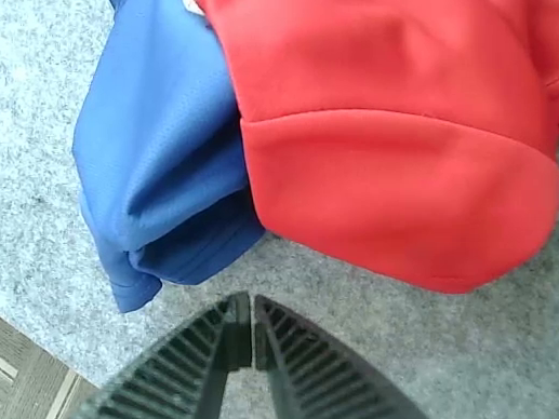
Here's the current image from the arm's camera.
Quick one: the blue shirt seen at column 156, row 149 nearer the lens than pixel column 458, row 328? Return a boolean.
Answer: True
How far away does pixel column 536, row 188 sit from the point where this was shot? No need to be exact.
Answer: Approx. 6 in.
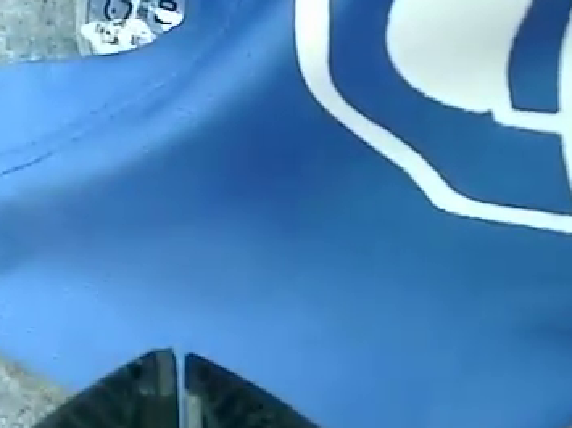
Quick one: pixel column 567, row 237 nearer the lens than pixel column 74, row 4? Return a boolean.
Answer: True
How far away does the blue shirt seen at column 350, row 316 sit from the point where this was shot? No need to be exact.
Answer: Approx. 6 in.
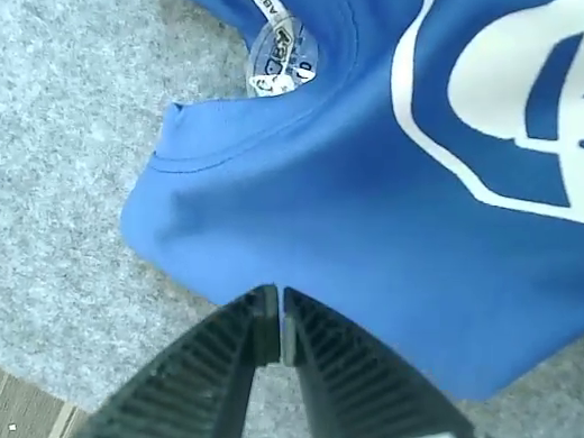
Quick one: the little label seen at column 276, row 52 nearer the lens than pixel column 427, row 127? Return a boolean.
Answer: False
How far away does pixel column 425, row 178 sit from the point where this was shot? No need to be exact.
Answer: Approx. 6 in.
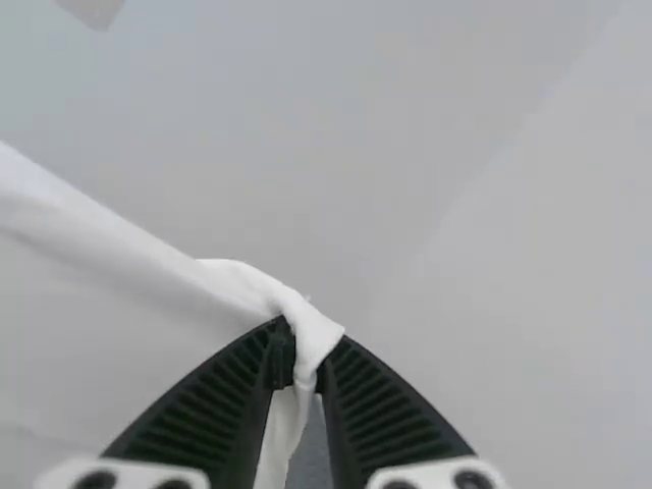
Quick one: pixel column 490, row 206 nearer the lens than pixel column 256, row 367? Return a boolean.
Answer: False
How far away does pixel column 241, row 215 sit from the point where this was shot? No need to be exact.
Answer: Approx. 13 in.
